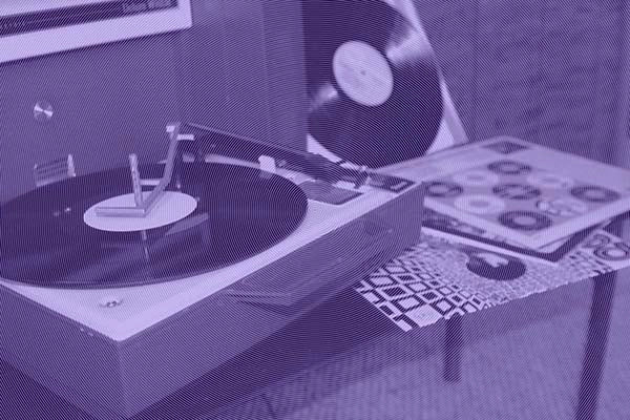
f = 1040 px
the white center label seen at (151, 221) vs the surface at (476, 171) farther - The surface at (476, 171)
